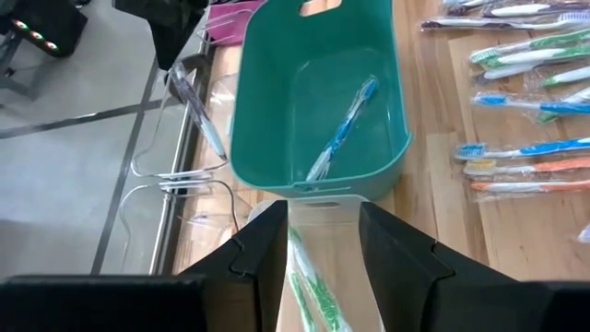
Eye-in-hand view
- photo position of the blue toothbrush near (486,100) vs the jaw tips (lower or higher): Higher.
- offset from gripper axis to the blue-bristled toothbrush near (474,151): Right 19.2 cm; down 4.2 cm.
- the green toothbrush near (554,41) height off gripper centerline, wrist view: Up 7.8 cm.
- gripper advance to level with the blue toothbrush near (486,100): 24.9 cm.
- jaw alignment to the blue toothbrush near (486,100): Right 20.5 cm; up 1.4 cm.
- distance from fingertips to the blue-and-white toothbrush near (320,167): 30.1 cm.
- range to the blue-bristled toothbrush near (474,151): 33.9 cm.
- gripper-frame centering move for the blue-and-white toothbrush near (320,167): Right 2.1 cm; down 8.2 cm.
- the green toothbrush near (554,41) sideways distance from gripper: Right 29.3 cm.
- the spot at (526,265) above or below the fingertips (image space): Below.
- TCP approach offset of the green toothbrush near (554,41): 28.4 cm.
